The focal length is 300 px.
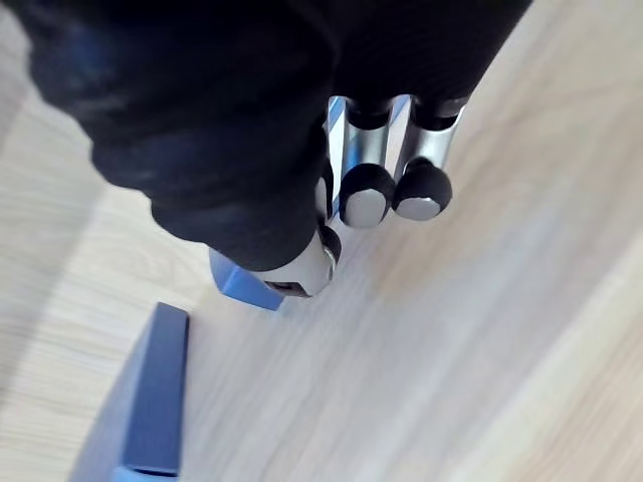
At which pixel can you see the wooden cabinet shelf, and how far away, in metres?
[473, 341], 0.107 metres

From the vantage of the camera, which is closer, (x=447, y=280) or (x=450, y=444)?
(x=450, y=444)

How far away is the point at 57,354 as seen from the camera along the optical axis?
365 millimetres

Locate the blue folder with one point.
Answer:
(243, 290)

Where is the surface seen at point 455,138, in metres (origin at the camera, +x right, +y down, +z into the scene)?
(0.073, -0.058, 0.155)

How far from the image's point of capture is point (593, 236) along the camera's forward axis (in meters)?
0.093

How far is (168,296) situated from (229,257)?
1.203 feet

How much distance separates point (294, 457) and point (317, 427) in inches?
0.87

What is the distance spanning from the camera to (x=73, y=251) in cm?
34.6

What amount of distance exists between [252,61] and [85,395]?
49.0 cm

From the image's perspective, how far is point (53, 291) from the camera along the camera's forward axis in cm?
34.8

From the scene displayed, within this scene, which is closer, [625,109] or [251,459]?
[625,109]

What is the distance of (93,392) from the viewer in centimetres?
38.8

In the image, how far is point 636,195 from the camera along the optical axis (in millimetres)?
87

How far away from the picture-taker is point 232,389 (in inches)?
9.28

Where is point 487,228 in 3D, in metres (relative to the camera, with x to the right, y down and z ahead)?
(0.070, -0.009, 0.120)

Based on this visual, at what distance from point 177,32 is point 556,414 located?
12.2 cm

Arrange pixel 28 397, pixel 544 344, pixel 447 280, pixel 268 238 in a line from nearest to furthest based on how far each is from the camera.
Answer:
pixel 268 238 → pixel 544 344 → pixel 447 280 → pixel 28 397

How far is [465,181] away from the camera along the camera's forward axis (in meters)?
0.139
